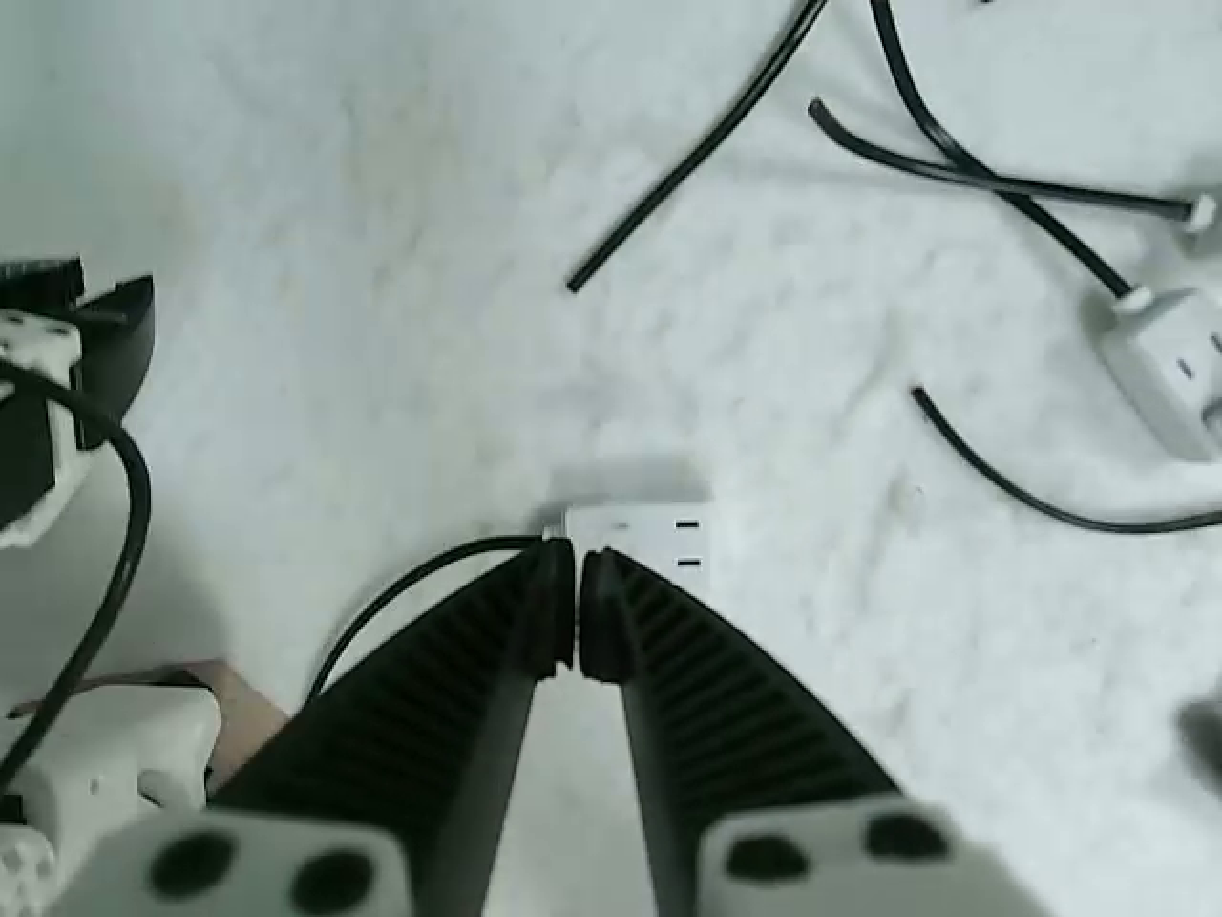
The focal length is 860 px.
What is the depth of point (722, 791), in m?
0.085
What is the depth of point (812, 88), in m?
0.278
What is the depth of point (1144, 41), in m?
0.270
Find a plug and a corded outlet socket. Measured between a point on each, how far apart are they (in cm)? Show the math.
Plug: at (1159, 352), depth ≈ 25.1 cm
Corded outlet socket: at (663, 535), depth ≈ 26.2 cm
Difference in the image plane ≈ 15.3 cm
Depth difference = 26.2 - 25.1 = 1.1 cm
Straight-line distance = sqrt(difference in the image plane^2 + depth difference^2) = sqrt(15.3^2 + 1.1^2) = 15.3 cm
